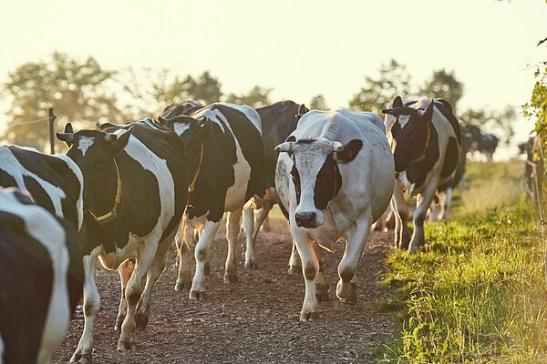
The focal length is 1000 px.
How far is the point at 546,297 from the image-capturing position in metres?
8.64

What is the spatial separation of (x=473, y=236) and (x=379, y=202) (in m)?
3.22

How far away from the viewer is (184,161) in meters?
11.3

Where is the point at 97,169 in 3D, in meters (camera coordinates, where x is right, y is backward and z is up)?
(-1.51, -8.61, 0.11)

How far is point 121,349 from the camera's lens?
9008 millimetres

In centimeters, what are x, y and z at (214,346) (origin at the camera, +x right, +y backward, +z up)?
(-54, -916, -150)

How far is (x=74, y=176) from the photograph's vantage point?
739cm

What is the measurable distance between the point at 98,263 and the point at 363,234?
6.47 m

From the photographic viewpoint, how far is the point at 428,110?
15.2 meters

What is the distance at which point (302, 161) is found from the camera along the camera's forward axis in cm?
1014

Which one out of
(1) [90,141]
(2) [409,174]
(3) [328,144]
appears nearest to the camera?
(1) [90,141]

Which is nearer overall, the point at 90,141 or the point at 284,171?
the point at 90,141

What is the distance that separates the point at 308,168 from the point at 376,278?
3157 millimetres

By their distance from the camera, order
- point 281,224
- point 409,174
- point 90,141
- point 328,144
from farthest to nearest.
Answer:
point 281,224 > point 409,174 > point 328,144 > point 90,141

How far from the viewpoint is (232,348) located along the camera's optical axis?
9039 mm

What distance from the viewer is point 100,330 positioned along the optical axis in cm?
997

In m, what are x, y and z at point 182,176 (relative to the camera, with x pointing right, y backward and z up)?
(-0.95, -10.55, 0.06)

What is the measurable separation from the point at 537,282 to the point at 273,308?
3168 millimetres

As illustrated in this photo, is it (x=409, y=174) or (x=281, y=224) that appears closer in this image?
(x=409, y=174)

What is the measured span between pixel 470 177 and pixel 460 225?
81.0 ft

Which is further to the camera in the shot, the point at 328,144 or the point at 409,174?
the point at 409,174

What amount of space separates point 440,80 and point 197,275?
189 feet

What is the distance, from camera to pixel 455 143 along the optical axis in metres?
16.0
